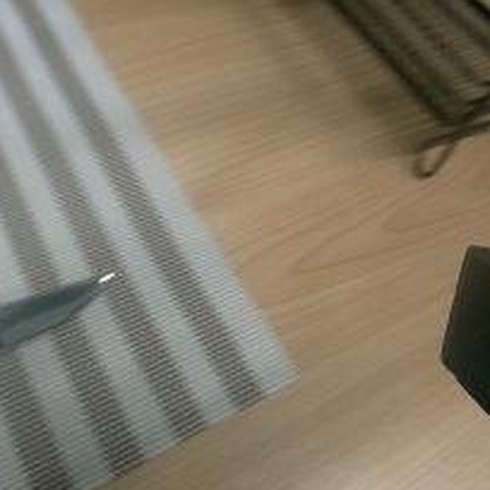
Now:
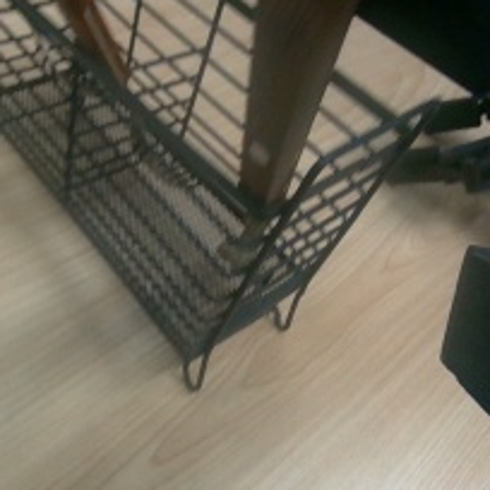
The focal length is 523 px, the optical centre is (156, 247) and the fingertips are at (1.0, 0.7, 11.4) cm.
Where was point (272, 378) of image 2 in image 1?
out of view
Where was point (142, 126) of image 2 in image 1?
out of view
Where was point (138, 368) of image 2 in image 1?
[366, 149]
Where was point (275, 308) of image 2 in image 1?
out of view
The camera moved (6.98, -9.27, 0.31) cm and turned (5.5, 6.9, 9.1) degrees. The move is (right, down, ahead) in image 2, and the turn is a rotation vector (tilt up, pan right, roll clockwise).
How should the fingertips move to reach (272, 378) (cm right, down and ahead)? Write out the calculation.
In image 1: out of view, so can't triangulate
Estimated depth ~ 25.9 cm
Right of the camera = (x - centre x) * depth / focal length = (272 - 156) * 25.9 / 523 = 5.7 cm
Down from the camera = (y - centre y) * depth / focal length = (378 - 247) * 25.9 / 523 = 6.5 cm
From the fingertips = (right, down, depth) - fingertips = (5.7, 6.5, 25.9) - (1.0, 0.7, 11.4) = (4.7, 5.8, 14.5) cm
Would the fingertips close on that exact spot? no
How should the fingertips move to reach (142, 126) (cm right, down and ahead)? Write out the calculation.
In image 1: out of view, so can't triangulate
Estimated depth ~ 17.4 cm
Right of the camera = (x - centre x) * depth / focal length = (142 - 156) * 17.4 / 523 = -0.5 cm
Down from the camera = (y - centre y) * depth / focal length = (126 - 247) * 17.4 / 523 = -4.0 cm
From the fingertips = (right, down, depth) - fingertips = (-0.5, -4.0, 17.4) - (1.0, 0.7, 11.4) = (-1.5, -4.7, 6.0) cm
Would the fingertips close on that exact spot? no
